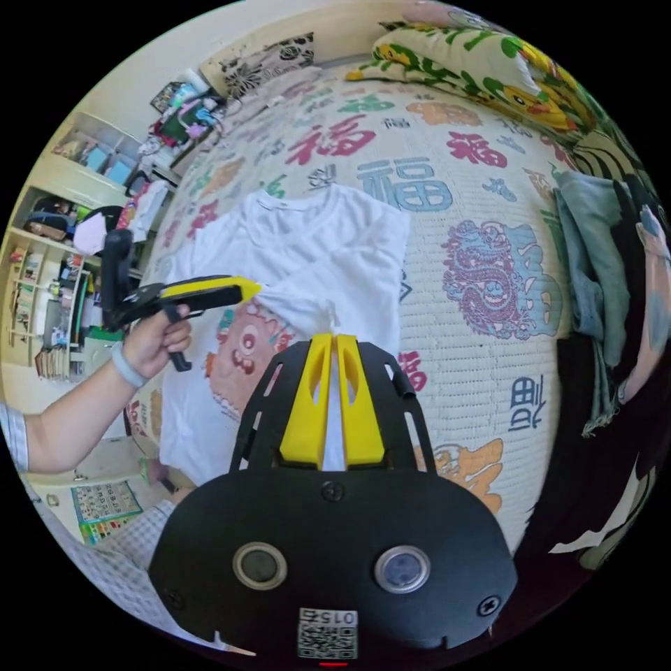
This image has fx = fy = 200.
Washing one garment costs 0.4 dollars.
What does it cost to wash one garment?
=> Washing one garment costs 0.4 dollars.
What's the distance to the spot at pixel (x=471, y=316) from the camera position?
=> 19.8 centimetres.
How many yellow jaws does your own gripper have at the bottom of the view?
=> Two yellow jaws
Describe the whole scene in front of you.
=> A garment is spread out on a bed whose cover has colorful Chinese characters and dragon designs. A person on the left is using a hand-held tool with a yellow tip to work on the fabric. Cluttered shelves stand to the left, and a pile of clothes lies to the right.
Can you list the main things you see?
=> I see a white T-shirt, a patterned bed cover, a floral pillow, some folded clothes, shelves full of items, and a person's arm holding a gripper.
